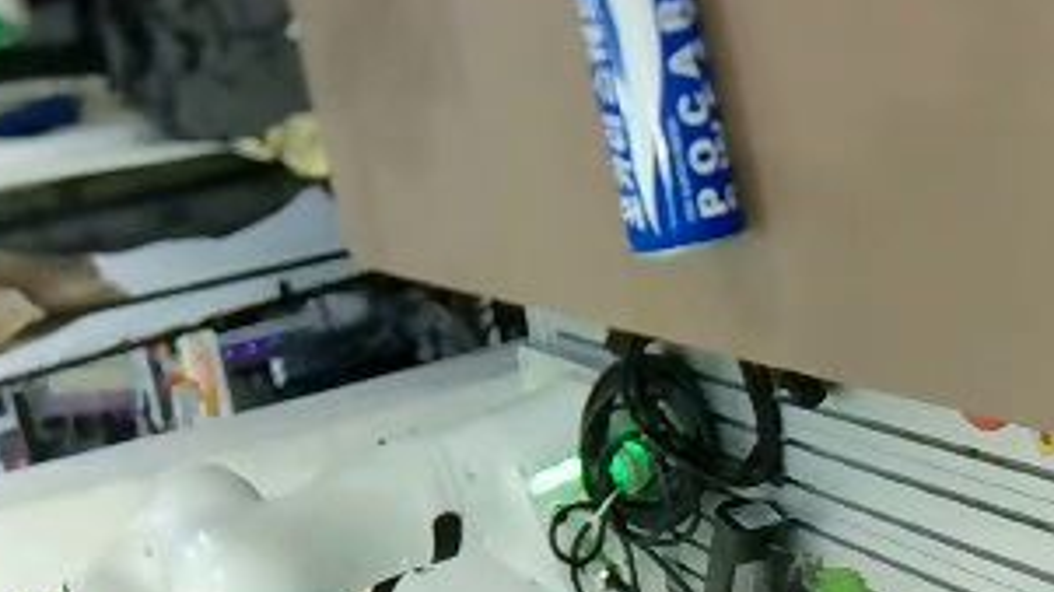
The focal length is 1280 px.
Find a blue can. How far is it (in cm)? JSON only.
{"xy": [677, 96], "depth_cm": 54.0}
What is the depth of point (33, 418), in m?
2.431
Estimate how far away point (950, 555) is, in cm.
68.0
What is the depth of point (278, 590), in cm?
90.7
